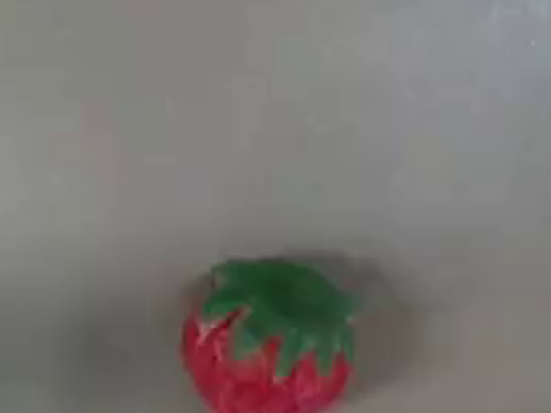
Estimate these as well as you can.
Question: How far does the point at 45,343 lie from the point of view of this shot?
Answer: 161 millimeters

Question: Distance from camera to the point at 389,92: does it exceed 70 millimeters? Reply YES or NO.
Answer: YES

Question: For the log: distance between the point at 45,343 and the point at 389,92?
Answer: 86 millimeters

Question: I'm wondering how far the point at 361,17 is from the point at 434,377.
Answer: 72 millimeters

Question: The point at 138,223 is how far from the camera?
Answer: 158 millimeters

